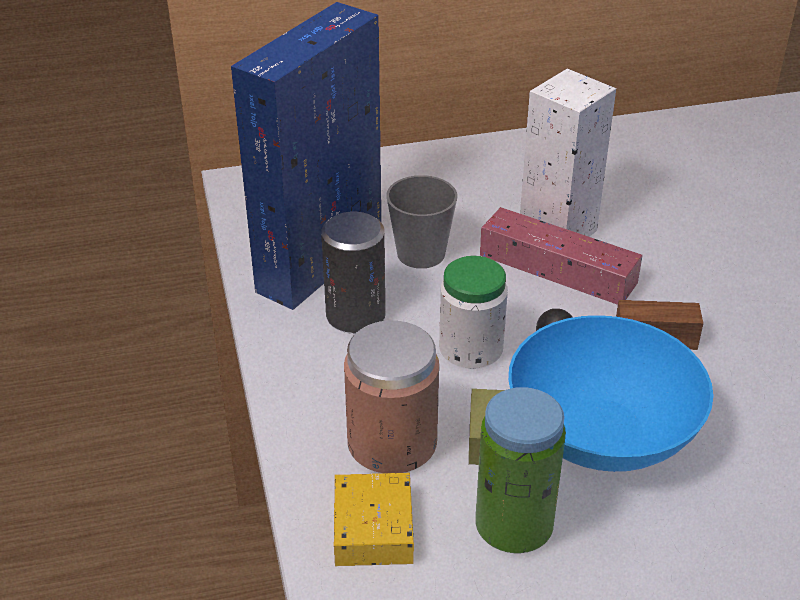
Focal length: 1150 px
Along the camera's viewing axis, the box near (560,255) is 128.9 centimeters out.
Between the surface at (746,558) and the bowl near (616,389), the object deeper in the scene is the bowl near (616,389).
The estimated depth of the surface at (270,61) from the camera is 112.4 centimeters.
